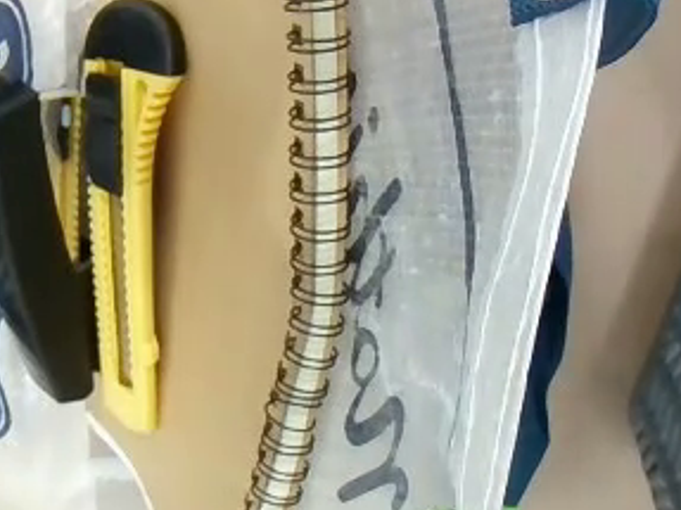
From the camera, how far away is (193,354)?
19.1cm

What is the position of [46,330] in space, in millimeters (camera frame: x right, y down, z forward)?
(-72, 17, 202)

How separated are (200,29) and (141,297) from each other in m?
0.067

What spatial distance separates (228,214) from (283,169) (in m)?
0.023

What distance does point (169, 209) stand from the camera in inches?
7.39

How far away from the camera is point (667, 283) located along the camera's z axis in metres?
0.303

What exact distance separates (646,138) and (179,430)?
19.5 centimetres

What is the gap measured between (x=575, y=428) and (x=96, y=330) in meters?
0.197

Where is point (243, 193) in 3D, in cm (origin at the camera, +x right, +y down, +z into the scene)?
(-1.8, -1.2, 16.2)

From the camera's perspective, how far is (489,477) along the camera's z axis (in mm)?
108

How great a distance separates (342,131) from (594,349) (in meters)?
0.210

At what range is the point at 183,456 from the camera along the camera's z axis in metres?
0.203

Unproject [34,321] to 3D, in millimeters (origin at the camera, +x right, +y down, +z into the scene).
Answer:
(-74, 15, 199)

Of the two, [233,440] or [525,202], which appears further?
[233,440]

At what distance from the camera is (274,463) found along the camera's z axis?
167 millimetres

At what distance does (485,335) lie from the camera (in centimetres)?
11.1

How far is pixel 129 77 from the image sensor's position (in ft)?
0.568

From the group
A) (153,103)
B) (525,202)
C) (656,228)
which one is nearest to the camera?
(525,202)

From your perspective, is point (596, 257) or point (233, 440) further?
point (596, 257)

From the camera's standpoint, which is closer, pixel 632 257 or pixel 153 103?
pixel 153 103

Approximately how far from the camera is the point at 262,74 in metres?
0.148

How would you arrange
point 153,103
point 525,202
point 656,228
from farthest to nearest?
point 656,228 → point 153,103 → point 525,202
